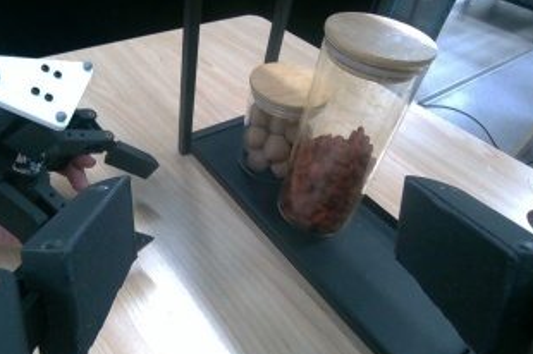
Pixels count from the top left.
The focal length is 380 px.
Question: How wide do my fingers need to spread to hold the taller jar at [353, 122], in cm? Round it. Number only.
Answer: 6

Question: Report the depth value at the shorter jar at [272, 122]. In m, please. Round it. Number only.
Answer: 0.30

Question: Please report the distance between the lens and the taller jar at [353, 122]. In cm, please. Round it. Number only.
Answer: 23

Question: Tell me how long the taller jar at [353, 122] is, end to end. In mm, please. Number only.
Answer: 161

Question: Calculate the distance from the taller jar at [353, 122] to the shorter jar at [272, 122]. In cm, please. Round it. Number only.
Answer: 8

